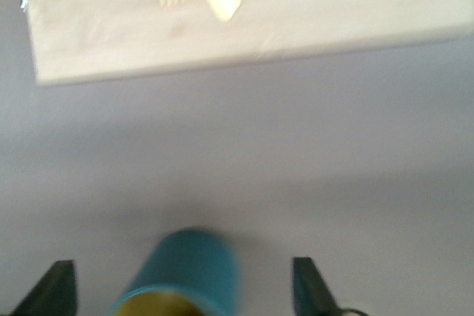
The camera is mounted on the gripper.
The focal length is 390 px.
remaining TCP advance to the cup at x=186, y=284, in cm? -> 6.0 cm
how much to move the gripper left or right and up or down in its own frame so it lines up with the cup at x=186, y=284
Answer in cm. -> left: 0.3 cm; down: 4.1 cm
